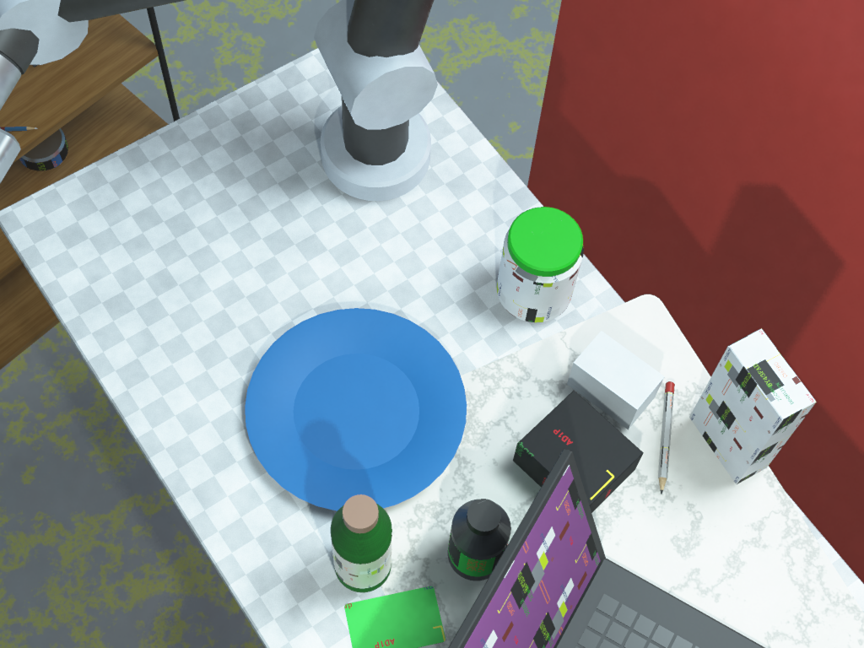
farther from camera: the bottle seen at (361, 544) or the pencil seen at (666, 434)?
the pencil

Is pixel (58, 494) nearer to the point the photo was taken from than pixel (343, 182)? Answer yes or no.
no

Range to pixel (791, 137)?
1.5 m

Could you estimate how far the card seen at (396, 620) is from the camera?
1.2 m

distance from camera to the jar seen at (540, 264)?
1.2 m

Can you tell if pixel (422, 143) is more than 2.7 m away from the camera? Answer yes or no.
no

